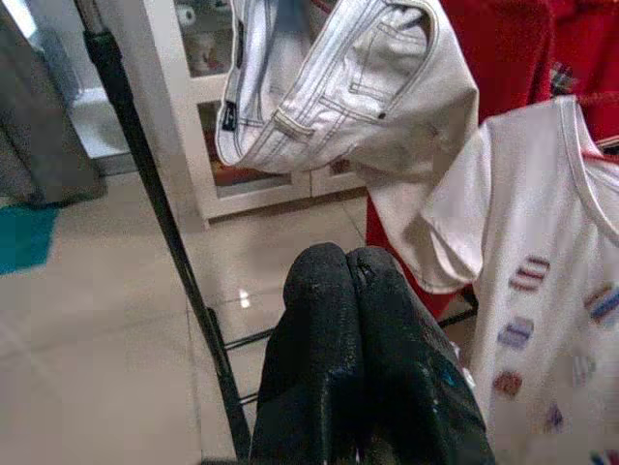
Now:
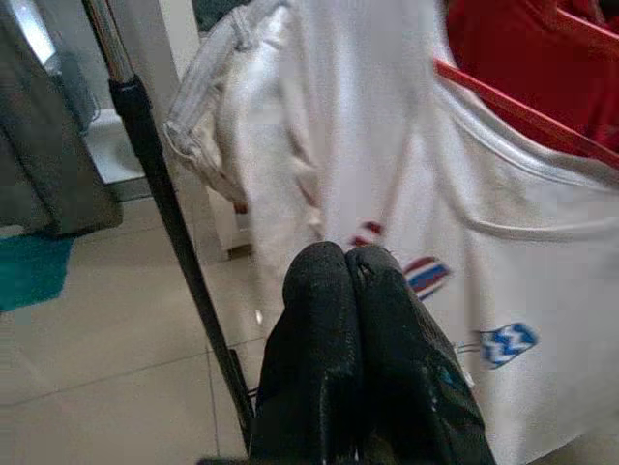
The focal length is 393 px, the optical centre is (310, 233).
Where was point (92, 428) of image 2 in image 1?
[76, 381]
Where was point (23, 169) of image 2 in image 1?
[8, 138]
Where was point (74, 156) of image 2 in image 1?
[58, 127]
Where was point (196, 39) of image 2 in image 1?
[174, 12]
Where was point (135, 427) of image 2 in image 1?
[118, 380]
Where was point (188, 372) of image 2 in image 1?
[168, 331]
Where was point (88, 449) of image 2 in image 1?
[73, 400]
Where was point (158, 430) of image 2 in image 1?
[139, 382]
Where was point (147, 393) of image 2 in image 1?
[129, 350]
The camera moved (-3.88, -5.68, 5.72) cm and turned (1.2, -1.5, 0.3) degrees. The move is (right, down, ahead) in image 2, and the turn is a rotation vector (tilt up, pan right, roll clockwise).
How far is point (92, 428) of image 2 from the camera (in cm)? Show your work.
In image 1: (76, 381)
Lens distortion: small
With the camera's turn undone = (76, 381) rotated by (-1.2, 1.5, -0.3) degrees = (89, 389)
Disparity in y = 389 - 428 = -39 px
Pixels from centre = 389 - 233 = 156 px
Depth = (focal length · move down - pixels from centre · move ahead) / disparity = (393 · (-5.68) - 156 · 5.72) / (-39) = (-2232.24 - 892.32) / (-39) = -3124.56 / (-39) = 80.1 cm
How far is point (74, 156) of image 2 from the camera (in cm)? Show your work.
In image 1: (58, 127)
Lens distortion: small
With the camera's turn undone = (58, 127) rotated by (-1.2, 1.5, -0.3) degrees = (73, 139)
Disparity in y = 139 - 156 = -17 px
Pixels from centre = 139 - 233 = -94 px
Depth = (focal length · move down - pixels from centre · move ahead) / disparity = (393 · (-5.68) - (-94) · 5.72) / (-17) = (-2232.24 - (-537.68)) / (-17) = -1694.56 / (-17) = 99.7 cm
